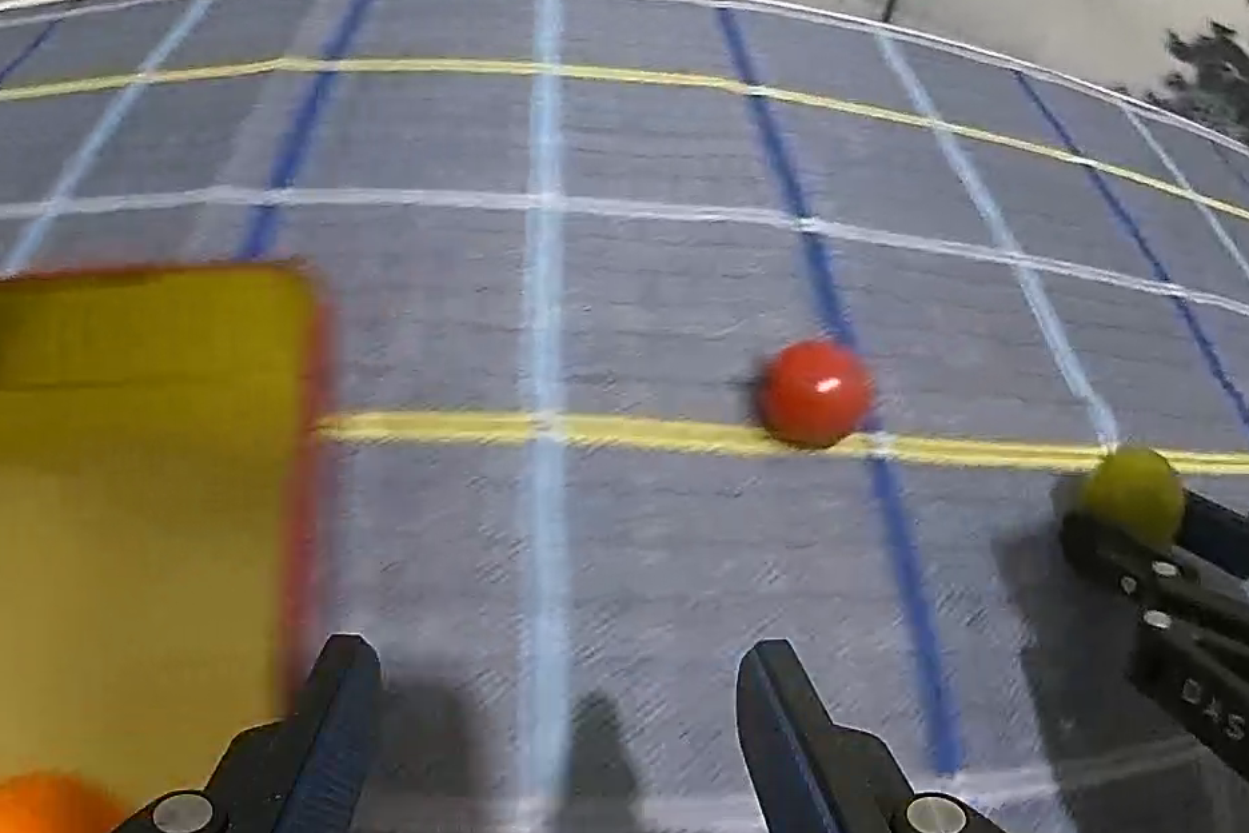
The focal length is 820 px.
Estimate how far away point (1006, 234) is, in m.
0.32
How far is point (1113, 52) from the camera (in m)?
0.67
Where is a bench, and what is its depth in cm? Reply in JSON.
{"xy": [553, 286], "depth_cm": 27.3}
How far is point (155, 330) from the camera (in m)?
0.21
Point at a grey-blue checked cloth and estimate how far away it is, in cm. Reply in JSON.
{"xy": [619, 606], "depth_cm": 20.5}
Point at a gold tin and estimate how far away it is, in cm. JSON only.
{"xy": [232, 473], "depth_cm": 21.7}
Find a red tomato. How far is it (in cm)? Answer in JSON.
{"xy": [815, 393], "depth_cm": 22.3}
